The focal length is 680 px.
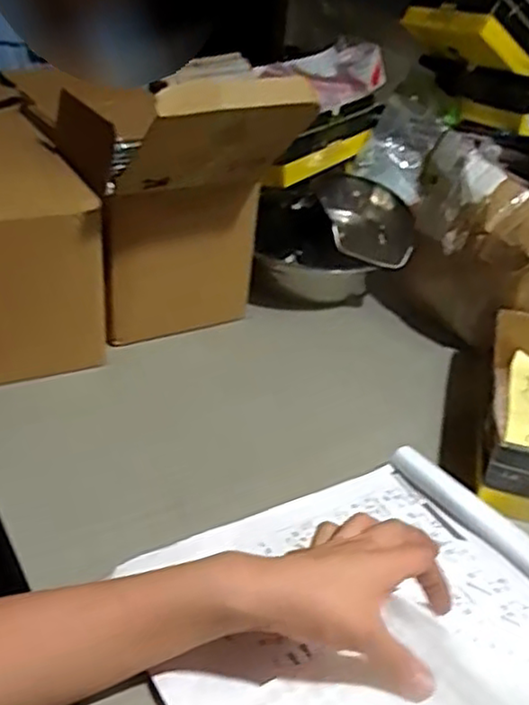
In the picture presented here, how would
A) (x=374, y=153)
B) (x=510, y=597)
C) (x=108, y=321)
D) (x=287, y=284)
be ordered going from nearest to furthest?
(x=510, y=597) → (x=108, y=321) → (x=287, y=284) → (x=374, y=153)

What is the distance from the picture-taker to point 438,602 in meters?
0.448

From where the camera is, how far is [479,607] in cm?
47.6

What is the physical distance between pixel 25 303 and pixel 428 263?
44.5 cm

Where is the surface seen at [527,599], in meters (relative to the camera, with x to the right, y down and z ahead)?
(0.196, 0.184, 0.483)

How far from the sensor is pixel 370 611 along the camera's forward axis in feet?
1.240

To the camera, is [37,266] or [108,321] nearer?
[37,266]

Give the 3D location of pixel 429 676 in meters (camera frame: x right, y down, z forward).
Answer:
(0.101, 0.198, 0.393)

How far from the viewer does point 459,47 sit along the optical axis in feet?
3.227

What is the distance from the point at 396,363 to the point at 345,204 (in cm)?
25.6

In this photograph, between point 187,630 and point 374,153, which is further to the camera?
point 374,153

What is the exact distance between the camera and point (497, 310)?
0.725 m

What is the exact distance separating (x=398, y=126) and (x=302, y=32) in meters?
0.593

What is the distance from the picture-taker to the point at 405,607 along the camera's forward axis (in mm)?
433

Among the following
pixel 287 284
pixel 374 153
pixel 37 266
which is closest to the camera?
pixel 37 266

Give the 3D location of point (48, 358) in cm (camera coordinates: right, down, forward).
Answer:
(-20.3, 0.7, 64.6)

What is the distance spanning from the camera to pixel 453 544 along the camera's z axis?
523 millimetres

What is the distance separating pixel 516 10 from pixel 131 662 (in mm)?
913

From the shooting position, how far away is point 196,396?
712 mm

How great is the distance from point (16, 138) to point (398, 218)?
1.479ft

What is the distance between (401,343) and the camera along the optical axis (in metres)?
0.781

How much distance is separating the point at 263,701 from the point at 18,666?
14.2 centimetres
